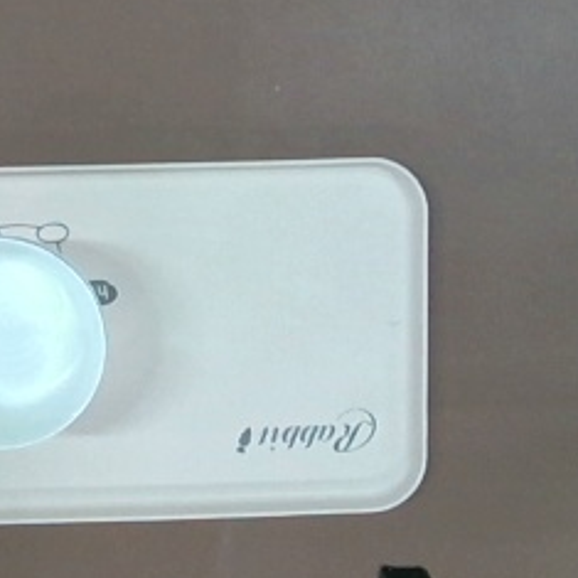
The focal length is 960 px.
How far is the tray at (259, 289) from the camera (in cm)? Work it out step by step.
Real span ≈ 21.9 cm
Edges: (170, 166), (179, 517)
Span in pixels = sqrt((179 - 170)^2 + (517 - 166)^2) = 351 px
Depth = focal length * real span / span in pixels = 960 * 21.9 / 351 = 59.9 cm
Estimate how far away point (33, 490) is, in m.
0.592
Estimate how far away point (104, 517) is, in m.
0.595
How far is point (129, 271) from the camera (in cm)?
57.9
